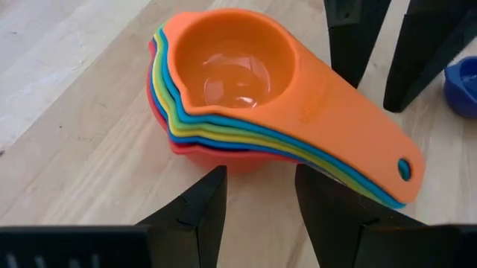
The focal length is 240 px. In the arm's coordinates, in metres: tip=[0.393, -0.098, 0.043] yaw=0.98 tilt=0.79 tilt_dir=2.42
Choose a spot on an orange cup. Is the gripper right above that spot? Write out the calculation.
Orange cup: at (238, 63)
Spot straight below the gripper: (247, 197)
Error right in the picture: about -0.013 m
Error up in the picture: about 0.057 m
Picture right, in the arm's axes = (cos(yaw), sin(yaw)) = (cos(0.98), sin(0.98)) = (0.557, 0.830)
Picture up, in the arm's axes = (-sin(yaw), cos(yaw)) = (-0.830, 0.557)
Move = error right * picture right + error up * picture up = -0.013 * (0.557, 0.830) + 0.057 * (-0.830, 0.557) = (-0.055, 0.021) m
New position = tip + move = (0.393, -0.098) + (-0.055, 0.021) = (0.338, -0.077) m
Length of the move = sqrt((-0.055)^2 + 0.021^2) = 0.059 m
Lined up (within 0.02 m)? 0.059 >= 0.02, so no
